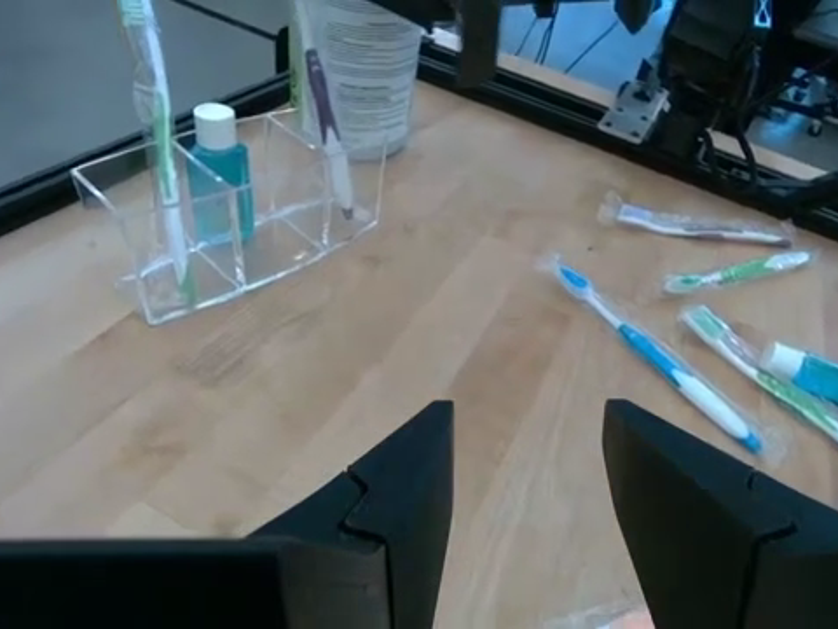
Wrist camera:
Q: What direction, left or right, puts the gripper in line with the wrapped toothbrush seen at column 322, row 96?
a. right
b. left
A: b. left
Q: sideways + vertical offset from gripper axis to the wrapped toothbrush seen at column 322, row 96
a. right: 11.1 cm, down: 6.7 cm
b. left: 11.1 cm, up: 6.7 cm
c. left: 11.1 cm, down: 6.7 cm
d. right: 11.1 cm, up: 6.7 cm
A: b. left: 11.1 cm, up: 6.7 cm
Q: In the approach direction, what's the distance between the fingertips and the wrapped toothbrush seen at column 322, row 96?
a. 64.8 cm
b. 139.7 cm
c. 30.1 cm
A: c. 30.1 cm
